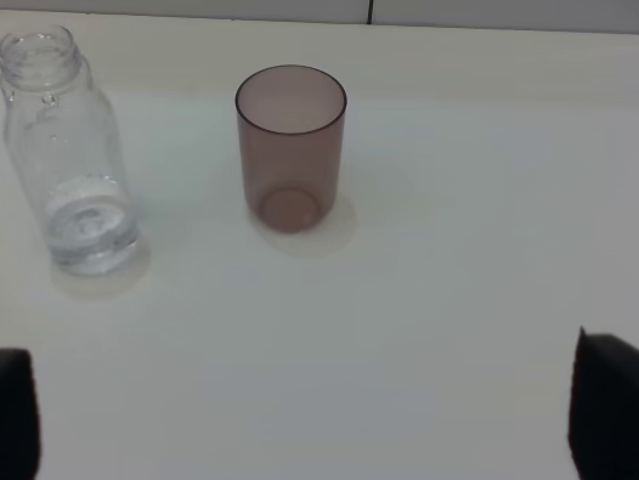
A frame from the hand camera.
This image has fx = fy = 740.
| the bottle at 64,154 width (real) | 6.2 cm |
